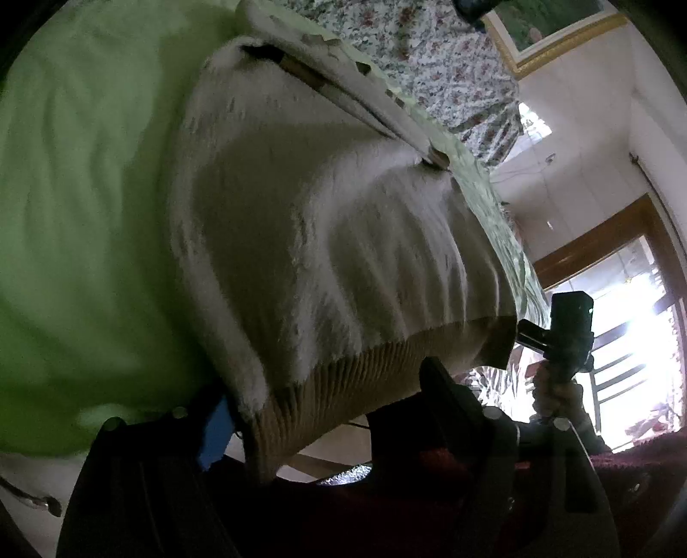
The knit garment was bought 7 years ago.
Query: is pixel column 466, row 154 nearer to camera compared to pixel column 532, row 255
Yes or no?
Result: yes
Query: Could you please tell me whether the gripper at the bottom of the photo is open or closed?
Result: The gripper appears to be open, with its two dark jaws spread apart.
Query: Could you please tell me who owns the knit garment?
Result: I'm sorry, but the photo doesn't show who owns it.
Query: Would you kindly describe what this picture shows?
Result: A wide-angle view shows a fuzzy beige knit garment with a ribbed edge lying on a green cloth, with dark gripper jaws in front, a hand holding a black device at the right, and a bright doorway or window behind it.
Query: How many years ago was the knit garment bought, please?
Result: It was bought 7 years ago.
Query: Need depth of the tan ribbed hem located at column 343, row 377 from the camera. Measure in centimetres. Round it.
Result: 13
